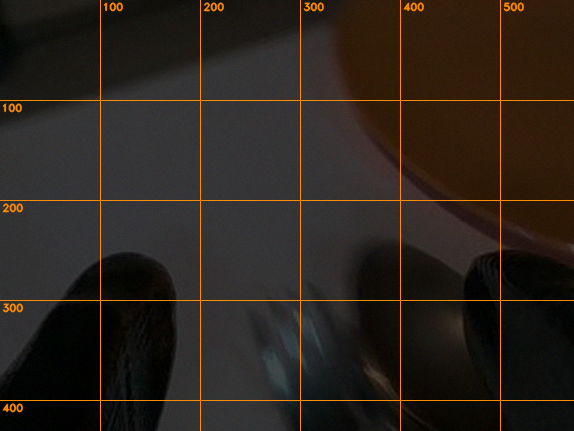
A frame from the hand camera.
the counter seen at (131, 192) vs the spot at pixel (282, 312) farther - the counter seen at (131, 192)
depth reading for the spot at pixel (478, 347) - 100 millimetres
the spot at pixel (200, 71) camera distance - 297 millimetres
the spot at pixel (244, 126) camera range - 267 millimetres
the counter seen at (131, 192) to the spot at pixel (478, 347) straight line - 165 millimetres
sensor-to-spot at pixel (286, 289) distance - 205 millimetres
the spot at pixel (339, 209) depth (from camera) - 232 millimetres
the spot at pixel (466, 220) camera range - 226 millimetres
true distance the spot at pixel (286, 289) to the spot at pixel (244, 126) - 88 millimetres
